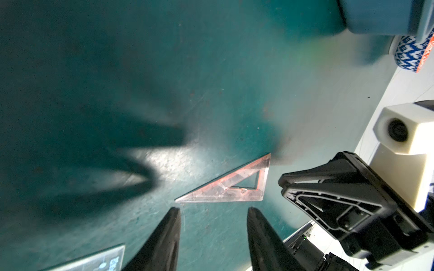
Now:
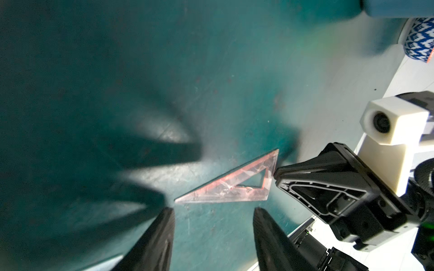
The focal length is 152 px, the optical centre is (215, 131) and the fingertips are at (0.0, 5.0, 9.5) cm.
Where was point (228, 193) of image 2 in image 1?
[224, 194]
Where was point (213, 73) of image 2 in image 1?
[205, 87]
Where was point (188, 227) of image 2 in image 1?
[184, 224]
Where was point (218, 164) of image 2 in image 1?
[211, 166]
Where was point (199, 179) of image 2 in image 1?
[193, 179]
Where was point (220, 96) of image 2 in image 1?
[211, 106]
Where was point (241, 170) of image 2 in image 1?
[235, 173]
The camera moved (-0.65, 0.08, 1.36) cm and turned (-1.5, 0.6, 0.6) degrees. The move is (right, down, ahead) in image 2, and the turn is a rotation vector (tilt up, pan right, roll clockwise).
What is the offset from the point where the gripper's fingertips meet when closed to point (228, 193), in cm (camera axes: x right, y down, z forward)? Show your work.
In image 1: (224, 194)
Lens distortion: small
With the camera's turn undone = (224, 194) rotated by (1.5, -0.6, -0.6) degrees = (223, 189)
Shift in x = 223 - 228 = -5 px, too small to triangulate
Estimated depth ≈ 13.8 cm
Right of the camera ≈ 1.2 cm
Down from the camera ≈ 5.3 cm
From the fingertips = (right, down, depth) - fingertips = (1.2, 5.3, 13.8) - (0.0, 5.0, 9.5) = (1.2, 0.3, 4.3) cm
Is that point where the fingertips would close? no
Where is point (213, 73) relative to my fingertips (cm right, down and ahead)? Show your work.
In image 1: (205, 87)
Lens distortion: small
With the camera's turn undone = (205, 87) rotated by (1.5, -0.6, -0.6) degrees = (203, 83)
Shift in x = 203 - 213 = -10 px
Pixels from centre = 203 - 215 = -12 px
Depth = (focal length * move right - pixels from centre * move ahead) / shift = (152 * (-0.65) - (-12) * 1.36) / (-10) = (-98.8 - (-16.32)) / (-10) = -82.48 / (-10) = 8.2 cm
Right of the camera = (x - centre x) * depth / focal length = (213 - 215) * 8.2 / 152 = -0.1 cm
Down from the camera = (y - centre y) * depth / focal length = (73 - 131) * 8.2 / 152 = -3.1 cm
From the fingertips = (right, down, depth) - fingertips = (-0.1, -3.1, 8.2) - (0.0, 5.0, 9.5) = (-0.1, -8.1, -1.3) cm
Is that point where the fingertips would close? no
